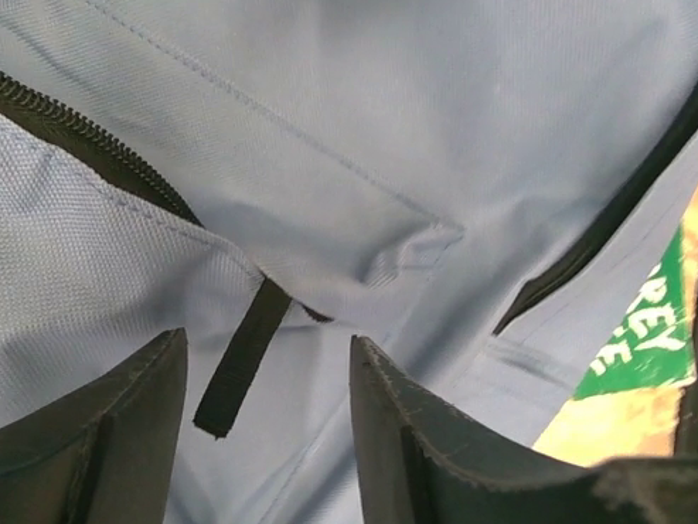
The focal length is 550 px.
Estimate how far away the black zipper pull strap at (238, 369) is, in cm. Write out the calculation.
Real size ≈ 4.4 cm
Edges: (207, 431), (279, 288)
Size in pixels = √((279 - 207)² + (431 - 288)²) = 160 px
Depth = focal length · real size / size in pixels = 550 · 4.4 / 160 = 15.1 cm
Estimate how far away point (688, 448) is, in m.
0.274
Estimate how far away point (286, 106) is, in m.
0.183
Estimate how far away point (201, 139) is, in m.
0.184
